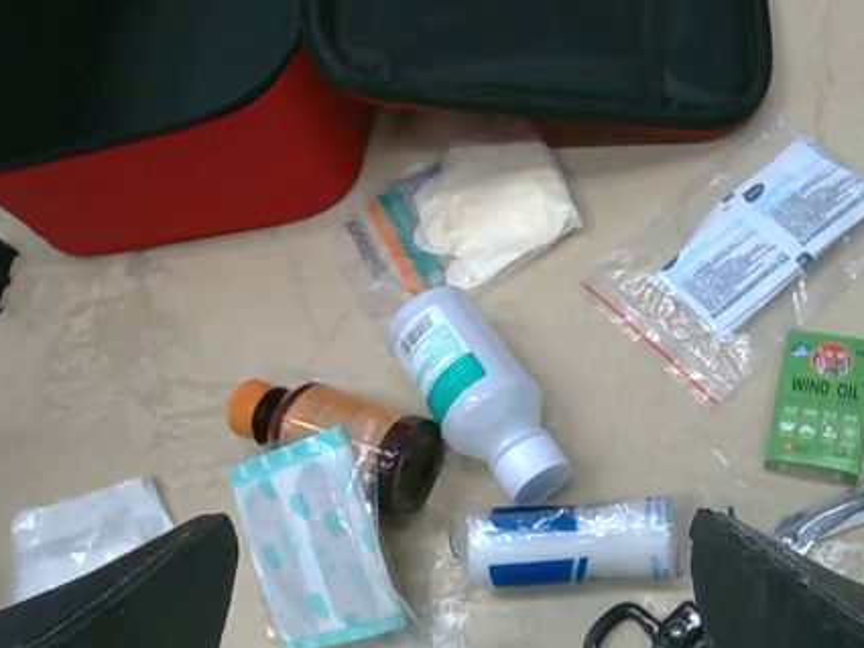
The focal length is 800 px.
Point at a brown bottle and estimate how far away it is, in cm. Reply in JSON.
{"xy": [397, 447], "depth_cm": 33.3}
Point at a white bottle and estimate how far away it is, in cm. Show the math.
Pixel: (482, 397)
Endpoints: (407, 303), (553, 493)
Span in the image = √((553 - 407)² + (493 - 303)²) = 240 px
Real span ≈ 10.4 cm
Distance = focal length × real span / span in the image = 800 × 10.4 / 240 = 34.7 cm
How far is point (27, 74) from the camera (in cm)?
49.0
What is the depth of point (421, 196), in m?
0.424
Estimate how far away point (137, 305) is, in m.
0.463
